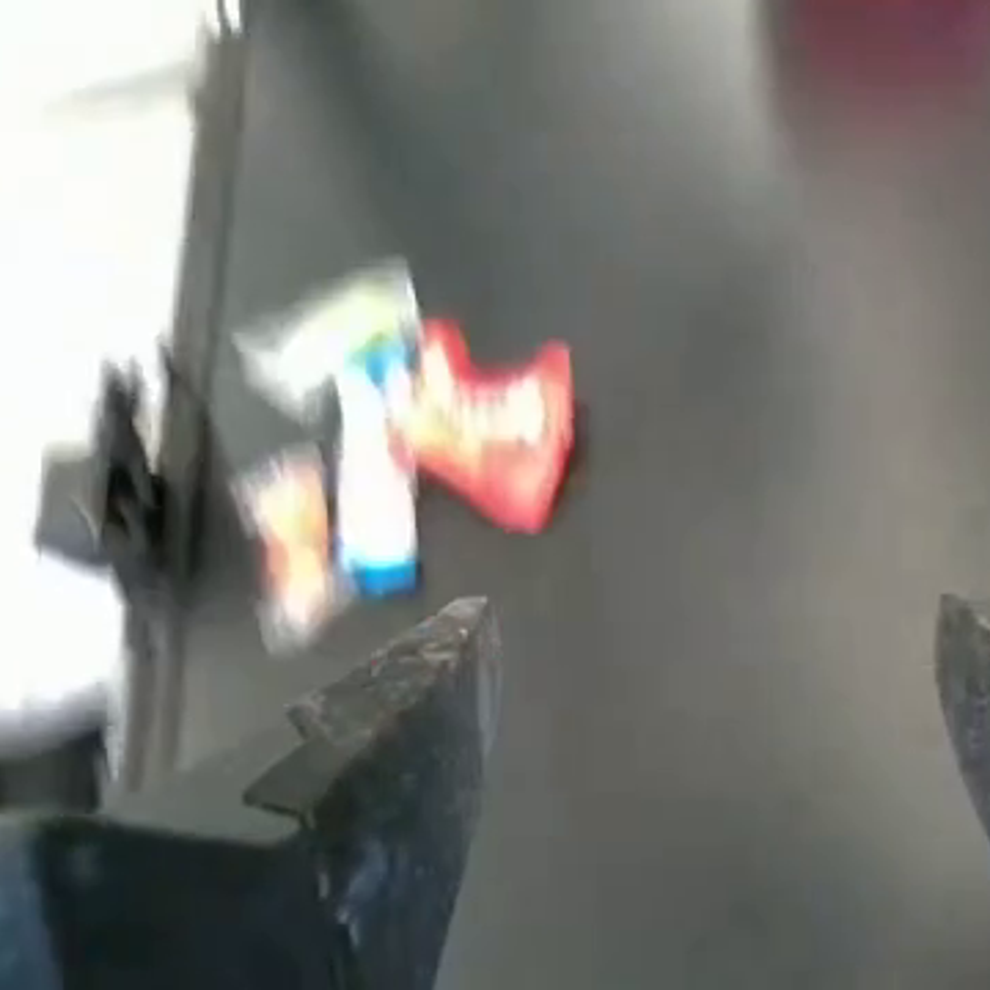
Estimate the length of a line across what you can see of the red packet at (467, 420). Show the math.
True size: about 6.2 cm
Edges: (411, 408), (569, 444)
Apparent size = sqrt((569 - 411)^2 + (444 - 408)^2) = 162 px
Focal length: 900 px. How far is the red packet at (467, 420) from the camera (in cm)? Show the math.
Depth = focal length * true size / apparent size = 900 * 6.2 / 162 = 34.4 cm
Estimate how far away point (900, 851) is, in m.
0.276
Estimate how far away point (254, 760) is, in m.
0.066
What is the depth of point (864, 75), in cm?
40.6
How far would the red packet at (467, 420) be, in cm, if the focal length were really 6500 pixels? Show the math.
Depth = focal length * true size / apparent size = 6500 * 6.2 / 162 = 248.8 cm
